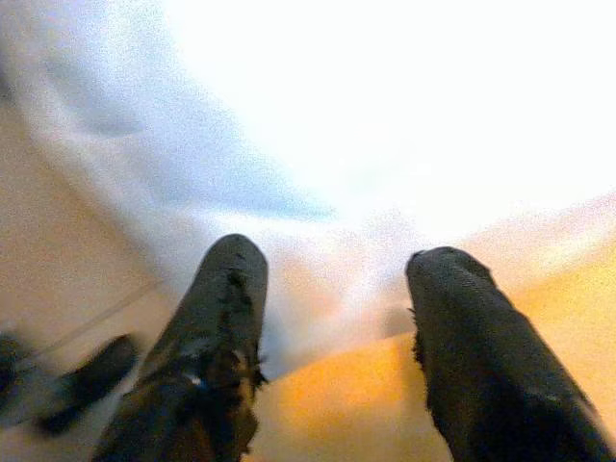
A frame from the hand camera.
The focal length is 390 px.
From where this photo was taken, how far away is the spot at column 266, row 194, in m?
0.143m.
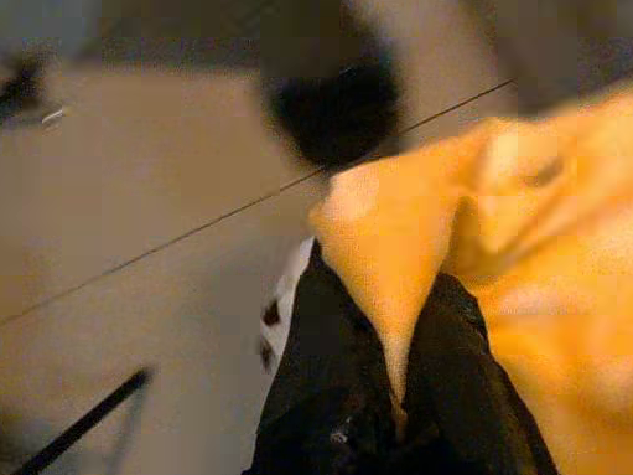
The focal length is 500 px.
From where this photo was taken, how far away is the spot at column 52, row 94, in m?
0.979m.
